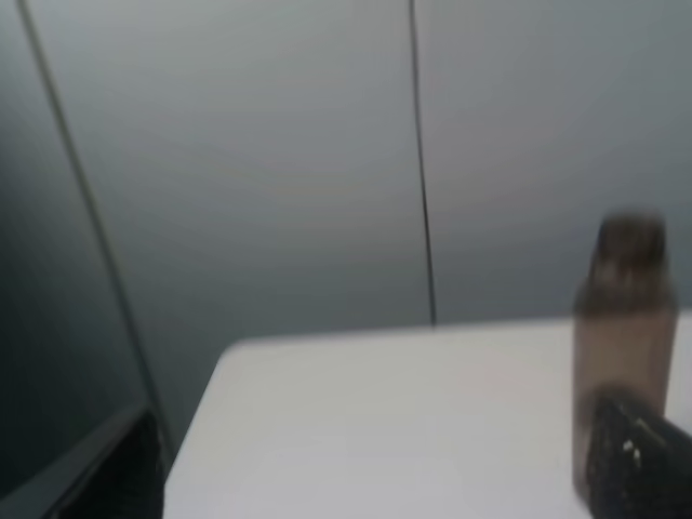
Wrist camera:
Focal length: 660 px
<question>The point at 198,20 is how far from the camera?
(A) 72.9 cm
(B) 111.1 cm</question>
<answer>(A) 72.9 cm</answer>
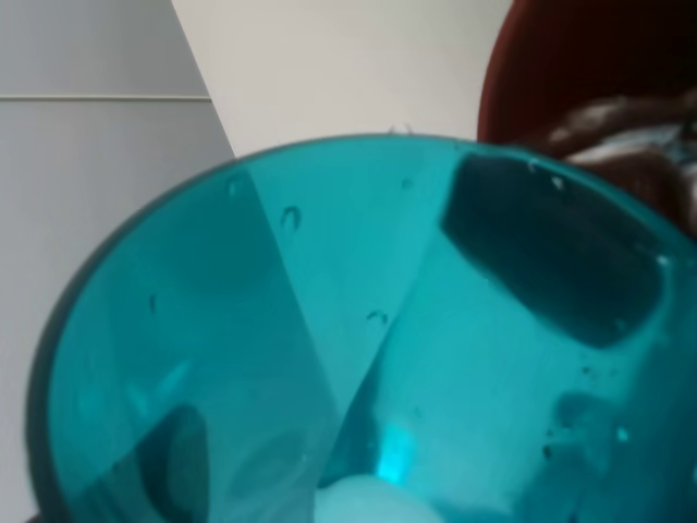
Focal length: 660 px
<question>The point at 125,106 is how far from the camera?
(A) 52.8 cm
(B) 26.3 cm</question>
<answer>(A) 52.8 cm</answer>
